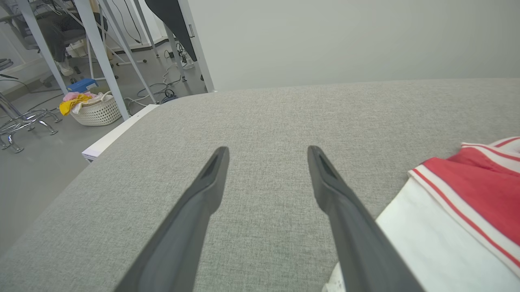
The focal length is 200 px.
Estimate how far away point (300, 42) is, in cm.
54.8
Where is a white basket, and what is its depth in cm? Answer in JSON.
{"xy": [100, 114], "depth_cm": 110.2}
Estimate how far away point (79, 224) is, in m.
0.203
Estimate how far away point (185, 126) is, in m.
0.316
